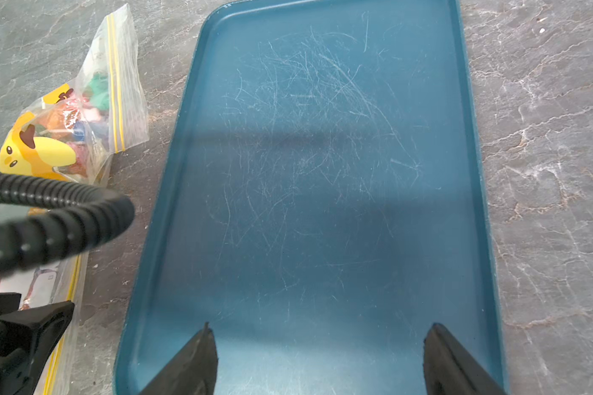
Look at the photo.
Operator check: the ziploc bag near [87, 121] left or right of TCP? Easy: left.
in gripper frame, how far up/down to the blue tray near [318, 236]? The TCP, moving up or down in the gripper's frame to center on the blue tray near [318, 236], needs to go 4.6 cm down.
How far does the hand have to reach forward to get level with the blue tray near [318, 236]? 12.5 cm along the approach axis.
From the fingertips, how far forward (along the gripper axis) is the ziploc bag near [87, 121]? Around 18.9 cm to go.
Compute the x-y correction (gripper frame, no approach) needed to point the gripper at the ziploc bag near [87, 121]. It's 20.8 cm to the left and 2.4 cm up in the gripper's frame.
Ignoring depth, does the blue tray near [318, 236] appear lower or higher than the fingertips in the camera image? In the camera image, the blue tray near [318, 236] appears higher than the fingertips.
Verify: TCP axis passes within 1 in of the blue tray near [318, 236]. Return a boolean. False
